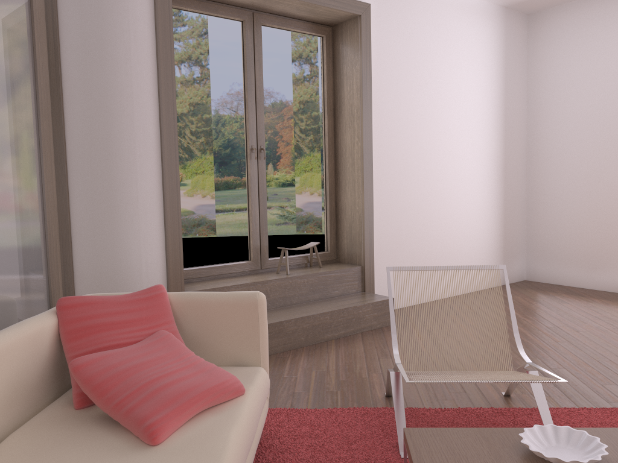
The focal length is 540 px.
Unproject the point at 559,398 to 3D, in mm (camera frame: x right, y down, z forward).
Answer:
(1427, 949, 3045)

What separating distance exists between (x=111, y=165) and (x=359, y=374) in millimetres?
2197

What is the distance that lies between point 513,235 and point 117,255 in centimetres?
471

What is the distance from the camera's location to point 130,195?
12.1 feet

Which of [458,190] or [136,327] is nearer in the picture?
[136,327]

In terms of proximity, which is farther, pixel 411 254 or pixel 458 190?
pixel 458 190

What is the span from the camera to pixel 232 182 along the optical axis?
14.9 ft

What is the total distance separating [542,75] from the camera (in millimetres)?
6344

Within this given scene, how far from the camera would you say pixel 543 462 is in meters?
1.61

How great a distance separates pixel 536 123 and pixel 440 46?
178cm

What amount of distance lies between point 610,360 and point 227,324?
2760mm

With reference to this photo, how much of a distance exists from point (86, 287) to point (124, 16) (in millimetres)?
1881

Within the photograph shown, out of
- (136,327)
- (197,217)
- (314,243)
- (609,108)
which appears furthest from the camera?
(609,108)

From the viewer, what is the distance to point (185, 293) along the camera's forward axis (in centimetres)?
248

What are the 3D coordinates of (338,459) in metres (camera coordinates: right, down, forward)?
(0.13, 1.02, 2.39)

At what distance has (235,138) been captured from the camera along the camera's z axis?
4.55m

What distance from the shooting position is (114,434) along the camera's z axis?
69.1 inches

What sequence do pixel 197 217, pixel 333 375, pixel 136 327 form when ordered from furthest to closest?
pixel 197 217, pixel 333 375, pixel 136 327

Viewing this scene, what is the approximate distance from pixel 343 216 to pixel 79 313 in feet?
10.8

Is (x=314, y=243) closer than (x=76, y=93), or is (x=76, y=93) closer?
(x=76, y=93)

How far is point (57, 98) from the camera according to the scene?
3645 mm

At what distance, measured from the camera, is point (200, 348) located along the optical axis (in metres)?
2.47

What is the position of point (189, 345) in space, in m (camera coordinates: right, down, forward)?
(-0.55, 0.53, 2.47)
